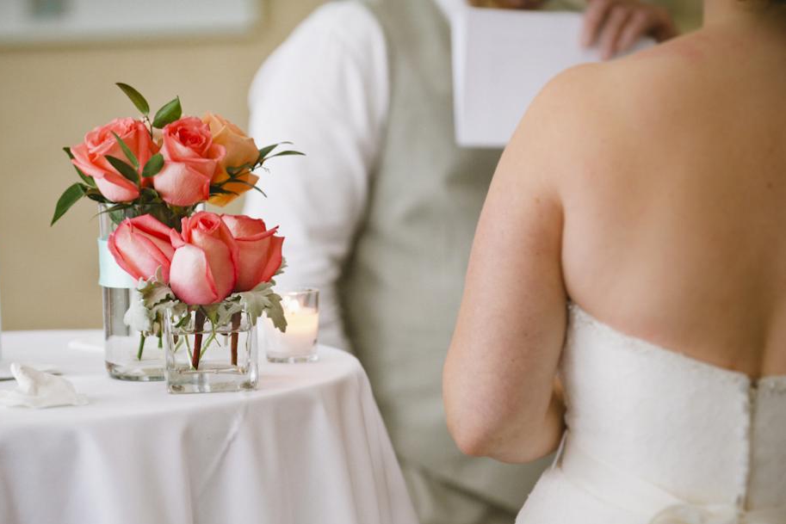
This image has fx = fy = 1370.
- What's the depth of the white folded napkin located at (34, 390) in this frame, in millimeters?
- 1200 millimeters
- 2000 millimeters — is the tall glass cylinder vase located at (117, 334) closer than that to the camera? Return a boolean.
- True
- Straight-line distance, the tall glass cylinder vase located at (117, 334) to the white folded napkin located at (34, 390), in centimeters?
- 14.0 centimeters
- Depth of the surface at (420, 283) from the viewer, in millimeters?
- 2044 millimeters
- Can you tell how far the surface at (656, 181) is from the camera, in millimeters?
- 1188 millimeters
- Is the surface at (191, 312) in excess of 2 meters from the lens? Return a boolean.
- False
